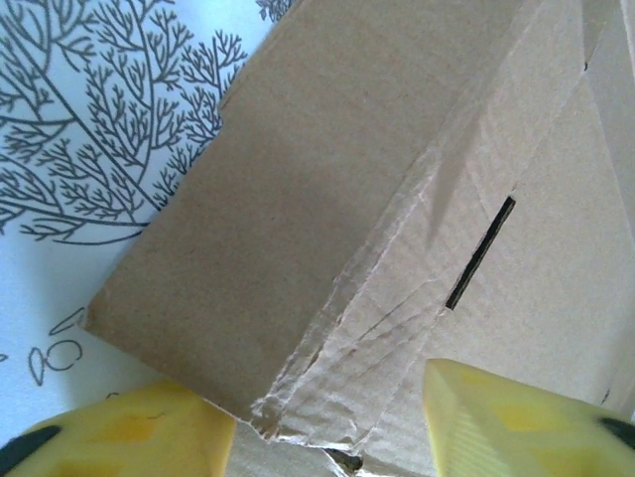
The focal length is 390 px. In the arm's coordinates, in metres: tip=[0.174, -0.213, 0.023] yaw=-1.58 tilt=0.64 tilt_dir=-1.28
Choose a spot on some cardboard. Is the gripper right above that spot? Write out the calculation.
Cardboard: at (288, 288)
Spot straight below the gripper: (328, 380)
Gap right in the image ≈ -0.008 m
Gap up in the image ≈ 0.025 m
Image right, in the arm's axes = (cos(yaw), sin(yaw)) = (cos(-1.58), sin(-1.58)) = (-0.009, -1.000)
Image up, in the arm's axes = (-sin(yaw), cos(yaw)) = (1.000, -0.009)
Move = gap right × image right + gap up × image up = -0.008 × (-0.009, -1.000) + 0.025 × (1.000, -0.009) = (0.025, 0.008) m
New position = tip + move = (0.174, -0.213) + (0.025, 0.008) = (0.199, -0.205) m
Length of the move = √(0.025² + 0.008²) = 0.026 m
Lined up (within 0.02 m)? 0.026 ≥ 0.02, so no
